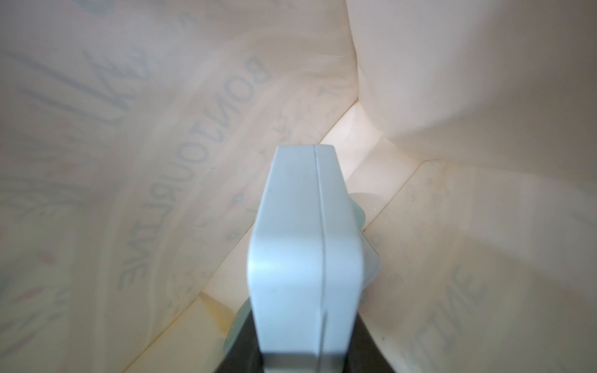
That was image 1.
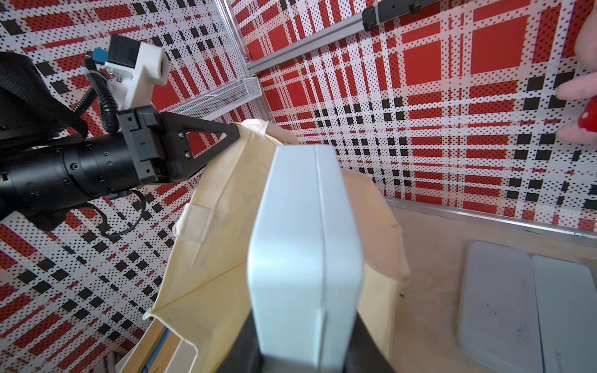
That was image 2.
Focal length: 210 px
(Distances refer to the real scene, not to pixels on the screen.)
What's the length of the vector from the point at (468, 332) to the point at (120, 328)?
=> The point at (120, 328) lies at a distance from the point at (468, 332) of about 0.812 meters.
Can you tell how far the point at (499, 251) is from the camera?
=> Relative to the camera, the point at (499, 251) sits at a depth of 0.400 meters.
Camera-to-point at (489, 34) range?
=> The z-distance from the camera to the point at (489, 34) is 0.357 meters.
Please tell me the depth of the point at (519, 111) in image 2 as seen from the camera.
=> The point at (519, 111) in image 2 lies at roughly 0.392 meters from the camera.
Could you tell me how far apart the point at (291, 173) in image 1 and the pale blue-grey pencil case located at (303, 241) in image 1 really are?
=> The point at (291, 173) in image 1 and the pale blue-grey pencil case located at (303, 241) in image 1 sit about 0.032 meters from each other.
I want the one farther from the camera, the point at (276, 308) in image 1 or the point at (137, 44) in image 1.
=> Out of the point at (276, 308) in image 1 and the point at (137, 44) in image 1, the one further from the camera is the point at (137, 44) in image 1.
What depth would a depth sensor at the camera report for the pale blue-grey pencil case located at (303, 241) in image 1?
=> The pale blue-grey pencil case located at (303, 241) in image 1 is at a depth of 0.058 meters.
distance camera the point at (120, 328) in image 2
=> The range from the camera to the point at (120, 328) in image 2 is 0.576 meters.
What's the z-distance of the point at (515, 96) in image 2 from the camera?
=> Along the camera's viewing axis, the point at (515, 96) in image 2 is 0.384 meters out.
